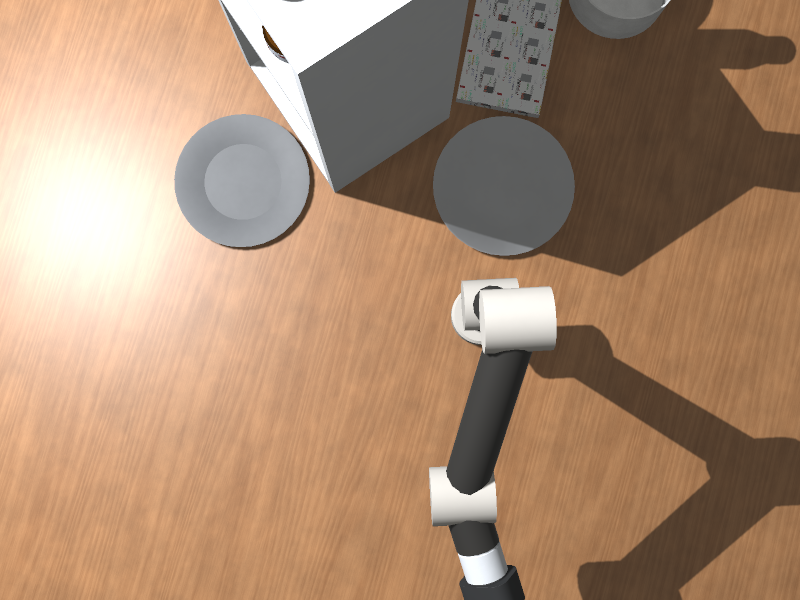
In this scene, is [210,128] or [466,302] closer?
[466,302]

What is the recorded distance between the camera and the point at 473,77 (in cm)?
169.7

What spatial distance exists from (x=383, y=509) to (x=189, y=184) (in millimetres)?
621

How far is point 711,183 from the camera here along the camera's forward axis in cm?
170.0

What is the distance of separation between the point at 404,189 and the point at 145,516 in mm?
679

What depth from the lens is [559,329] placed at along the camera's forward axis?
1.68 metres

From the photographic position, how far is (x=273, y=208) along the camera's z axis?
1.69 m

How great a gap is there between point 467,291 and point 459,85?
42.2 cm

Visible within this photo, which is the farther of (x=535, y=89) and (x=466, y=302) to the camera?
(x=535, y=89)

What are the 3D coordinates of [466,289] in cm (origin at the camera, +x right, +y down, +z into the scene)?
(9.5, -1.5, 145.3)

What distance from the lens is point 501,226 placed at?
1689 mm

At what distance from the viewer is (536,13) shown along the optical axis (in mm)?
1708

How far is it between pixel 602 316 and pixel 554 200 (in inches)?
8.14

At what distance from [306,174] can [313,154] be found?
0.04m

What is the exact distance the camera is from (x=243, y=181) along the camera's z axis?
1697 mm

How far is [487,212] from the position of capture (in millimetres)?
1691

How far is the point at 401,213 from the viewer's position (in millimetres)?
1695

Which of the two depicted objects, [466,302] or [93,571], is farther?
[93,571]

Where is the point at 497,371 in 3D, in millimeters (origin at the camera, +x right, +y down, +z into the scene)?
(111, 82, 1166)

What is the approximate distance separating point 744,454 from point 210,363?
0.88 metres

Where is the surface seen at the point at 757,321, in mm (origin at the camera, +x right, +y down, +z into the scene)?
(587, 35, 1676)
